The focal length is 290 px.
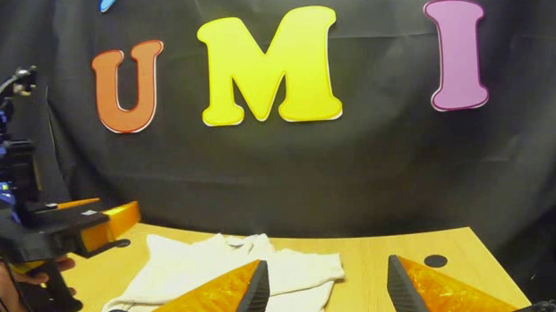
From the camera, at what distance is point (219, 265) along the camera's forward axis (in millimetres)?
625

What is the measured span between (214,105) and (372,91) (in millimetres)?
406

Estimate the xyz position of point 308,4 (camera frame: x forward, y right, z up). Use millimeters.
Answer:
(622, 63, 427)

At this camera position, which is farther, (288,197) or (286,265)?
(288,197)

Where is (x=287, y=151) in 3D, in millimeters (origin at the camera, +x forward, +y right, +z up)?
(712, 24, 12)

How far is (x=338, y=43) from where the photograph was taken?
0.617 m

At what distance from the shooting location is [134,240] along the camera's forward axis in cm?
76.9

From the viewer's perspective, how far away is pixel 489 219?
0.621m

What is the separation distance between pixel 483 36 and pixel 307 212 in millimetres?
694

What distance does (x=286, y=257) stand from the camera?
0.634 meters

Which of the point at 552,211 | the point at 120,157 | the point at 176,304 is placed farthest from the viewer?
the point at 120,157

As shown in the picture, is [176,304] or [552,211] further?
[552,211]

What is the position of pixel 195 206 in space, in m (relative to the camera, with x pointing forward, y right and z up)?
(0.830, -0.251, -0.175)

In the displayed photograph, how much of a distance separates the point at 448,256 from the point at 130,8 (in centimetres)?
121.4

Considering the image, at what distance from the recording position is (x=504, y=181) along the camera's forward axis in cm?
58.2

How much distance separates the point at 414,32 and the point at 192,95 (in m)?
0.600

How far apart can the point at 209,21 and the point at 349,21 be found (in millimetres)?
378

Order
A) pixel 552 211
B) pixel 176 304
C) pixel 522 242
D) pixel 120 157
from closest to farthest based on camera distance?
pixel 176 304
pixel 552 211
pixel 522 242
pixel 120 157

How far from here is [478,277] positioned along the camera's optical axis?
1.412 ft

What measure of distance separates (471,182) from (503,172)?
3.88 inches

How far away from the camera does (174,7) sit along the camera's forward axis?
0.704 metres

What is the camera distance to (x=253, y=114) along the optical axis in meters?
0.713

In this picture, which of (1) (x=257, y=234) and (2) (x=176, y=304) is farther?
(1) (x=257, y=234)
